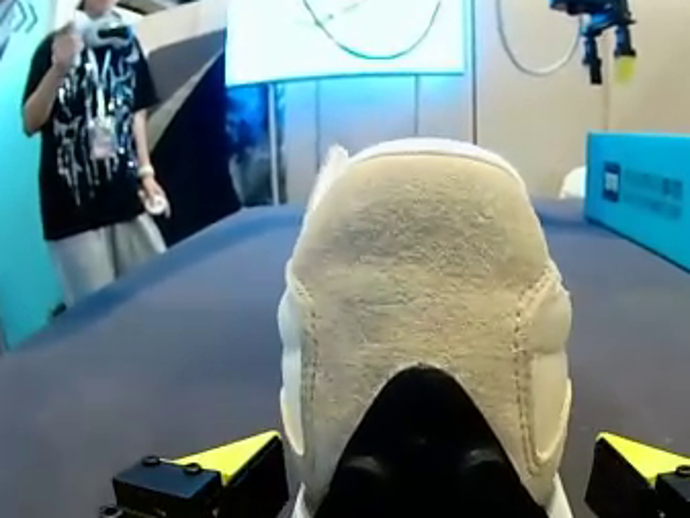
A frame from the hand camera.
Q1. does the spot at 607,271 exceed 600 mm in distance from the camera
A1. no

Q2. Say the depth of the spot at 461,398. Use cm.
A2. approx. 6.7 cm

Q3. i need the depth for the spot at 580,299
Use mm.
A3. approx. 301 mm

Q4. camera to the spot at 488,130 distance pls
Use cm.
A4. approx. 188.3 cm

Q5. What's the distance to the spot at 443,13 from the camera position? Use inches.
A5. approx. 63.6 in

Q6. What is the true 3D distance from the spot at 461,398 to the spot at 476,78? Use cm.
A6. approx. 204.2 cm

